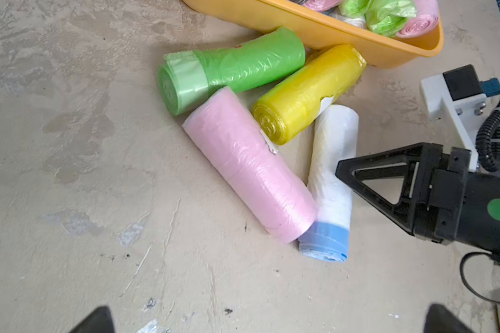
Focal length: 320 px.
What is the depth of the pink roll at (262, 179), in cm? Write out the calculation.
Physical span ≈ 13.2 cm
Edges: (203, 104), (304, 231)
Apparent span = √((304 − 203)² + (231 − 104)²) = 162 px
Distance from the camera = focal length × physical span ÷ apparent span = 320 × 13.2 ÷ 162 = 26.1 cm
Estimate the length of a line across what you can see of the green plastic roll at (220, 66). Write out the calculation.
Physical span ≈ 14.7 cm
Edges: (159, 88), (300, 39)
Apparent span = √((300 − 159)² + (88 − 39)²) = 149 px
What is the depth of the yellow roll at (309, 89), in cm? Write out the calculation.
Physical span ≈ 4.4 cm
Edges: (295, 71), (324, 108)
Apparent span = √((324 − 295)² + (108 − 71)²) = 47 px
Distance from the camera = focal length × physical span ÷ apparent span = 320 × 4.4 ÷ 47 = 30.0 cm
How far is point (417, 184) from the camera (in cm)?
25.2
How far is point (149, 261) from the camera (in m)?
0.244
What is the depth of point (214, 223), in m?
0.276
